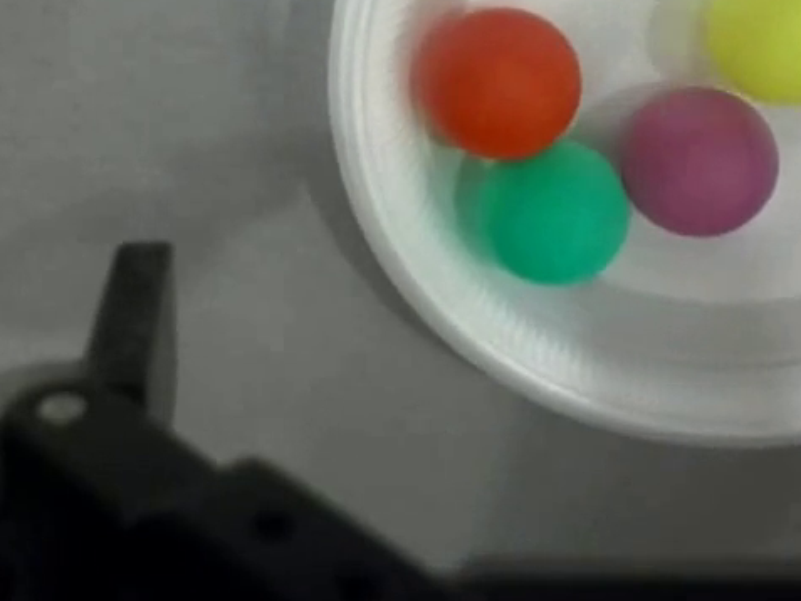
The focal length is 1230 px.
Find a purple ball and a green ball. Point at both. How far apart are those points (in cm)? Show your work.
Purple ball: at (702, 162), depth ≈ 30.8 cm
Green ball: at (558, 212), depth ≈ 31.6 cm
Gap in the image plane ≈ 3.7 cm
Depth gap = 31.6 - 30.8 = 0.8 cm
Straight-line distance = √(gap in the image plane² + depth gap²) = √(3.7² + 0.8²) = 3.8 cm
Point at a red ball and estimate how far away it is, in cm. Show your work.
Location: (497, 83)
Opposite edges: (410, 83), (581, 83)
Size in the image = 581 - 410 = 171 px
Actual size ≈ 4.3 cm
Depth = focal length · actual size / size in the image = 1230 · 4.3 / 171 = 30.9 cm
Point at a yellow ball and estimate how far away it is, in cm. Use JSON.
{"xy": [793, 26], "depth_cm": 30.0}
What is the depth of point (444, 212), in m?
0.341
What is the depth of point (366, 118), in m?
0.323
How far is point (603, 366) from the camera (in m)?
0.352
